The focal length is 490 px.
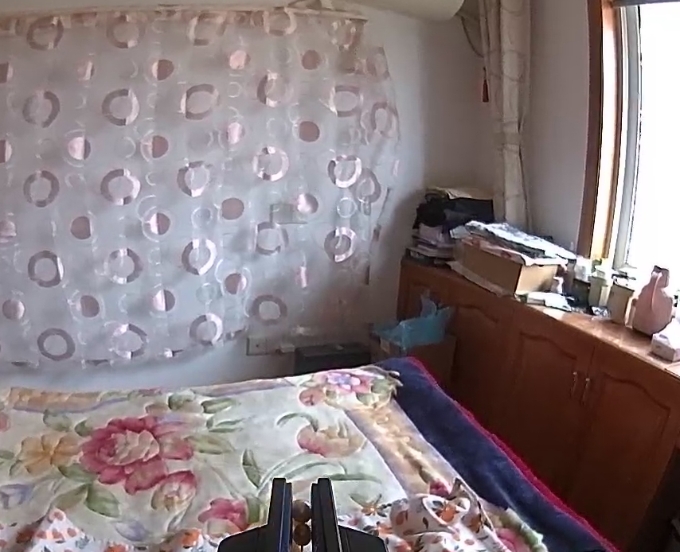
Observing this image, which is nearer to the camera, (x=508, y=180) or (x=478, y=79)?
(x=508, y=180)

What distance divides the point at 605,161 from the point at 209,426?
1.810 m

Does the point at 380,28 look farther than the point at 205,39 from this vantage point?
Yes

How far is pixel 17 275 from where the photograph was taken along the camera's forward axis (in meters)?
1.655

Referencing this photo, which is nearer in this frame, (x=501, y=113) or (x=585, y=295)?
(x=585, y=295)

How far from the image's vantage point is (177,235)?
192.1cm

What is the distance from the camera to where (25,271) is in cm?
166.9

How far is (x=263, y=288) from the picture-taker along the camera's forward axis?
6.970ft

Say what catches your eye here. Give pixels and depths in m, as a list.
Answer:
- flowered bedspread (144, 435): 1.061 m

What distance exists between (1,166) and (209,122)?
0.851m

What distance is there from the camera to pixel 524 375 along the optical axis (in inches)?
66.19

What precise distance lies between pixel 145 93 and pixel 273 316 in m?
1.115

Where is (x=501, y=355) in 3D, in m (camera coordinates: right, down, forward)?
(0.620, 0.284, 1.791)

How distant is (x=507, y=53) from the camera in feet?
6.521

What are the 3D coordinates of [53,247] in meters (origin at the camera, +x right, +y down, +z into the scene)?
(-1.117, -0.157, 1.706)

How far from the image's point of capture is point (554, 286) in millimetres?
1790

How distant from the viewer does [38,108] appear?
5.145ft

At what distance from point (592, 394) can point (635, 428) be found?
0.648 feet
